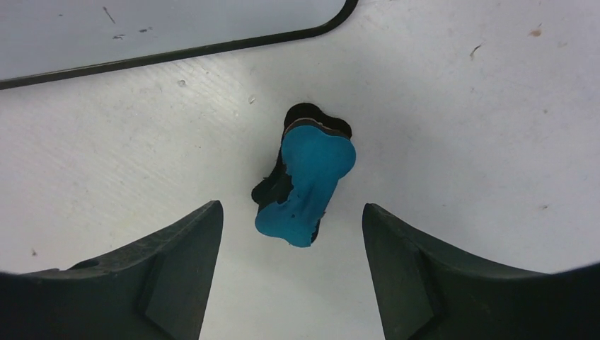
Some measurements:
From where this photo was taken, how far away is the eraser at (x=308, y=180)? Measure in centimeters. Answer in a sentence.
The depth is 16.1 cm.

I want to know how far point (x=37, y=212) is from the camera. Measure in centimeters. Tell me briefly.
About 20.0 cm from the camera.

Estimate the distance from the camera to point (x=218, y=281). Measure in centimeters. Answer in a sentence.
It's roughly 22.1 cm from the lens.

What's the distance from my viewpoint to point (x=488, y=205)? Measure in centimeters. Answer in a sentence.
Point (x=488, y=205) sits about 19.0 cm away.

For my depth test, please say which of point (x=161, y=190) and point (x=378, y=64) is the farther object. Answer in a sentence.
I think point (x=161, y=190).

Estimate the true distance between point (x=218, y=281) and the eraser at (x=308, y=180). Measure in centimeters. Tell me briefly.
Estimated: 11.5 cm.

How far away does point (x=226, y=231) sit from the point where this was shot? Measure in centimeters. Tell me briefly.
Roughly 20.3 cm.

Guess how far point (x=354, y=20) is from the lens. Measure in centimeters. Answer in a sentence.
It's 14.9 cm away.

